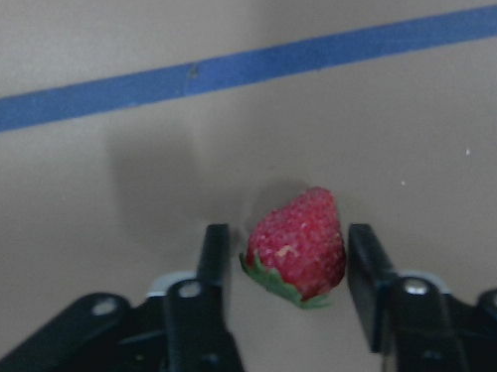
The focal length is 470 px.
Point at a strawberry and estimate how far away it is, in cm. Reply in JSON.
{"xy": [294, 256], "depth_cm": 13.1}
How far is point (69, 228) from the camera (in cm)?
14.8
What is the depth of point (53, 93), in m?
0.134
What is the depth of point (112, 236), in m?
0.151
